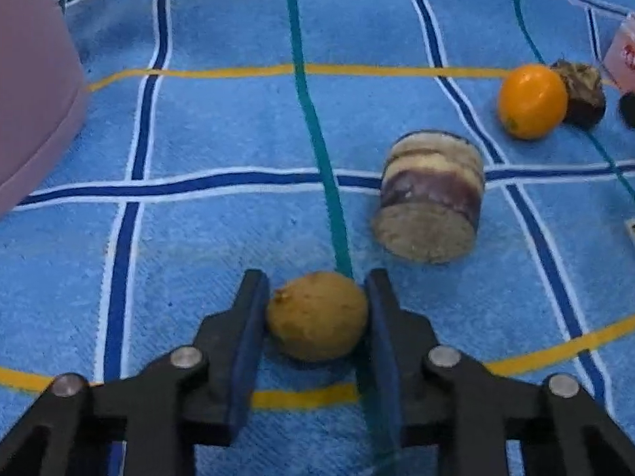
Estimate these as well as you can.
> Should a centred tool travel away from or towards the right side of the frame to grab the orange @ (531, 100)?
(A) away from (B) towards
(B) towards
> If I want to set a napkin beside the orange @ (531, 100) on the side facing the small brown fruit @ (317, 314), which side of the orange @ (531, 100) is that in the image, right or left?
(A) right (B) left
(B) left
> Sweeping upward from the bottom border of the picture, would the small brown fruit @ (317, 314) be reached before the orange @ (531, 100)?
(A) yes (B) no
(A) yes
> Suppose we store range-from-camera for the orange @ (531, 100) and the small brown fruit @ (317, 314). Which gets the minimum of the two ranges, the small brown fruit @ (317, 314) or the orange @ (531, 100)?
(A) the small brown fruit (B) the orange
(A) the small brown fruit
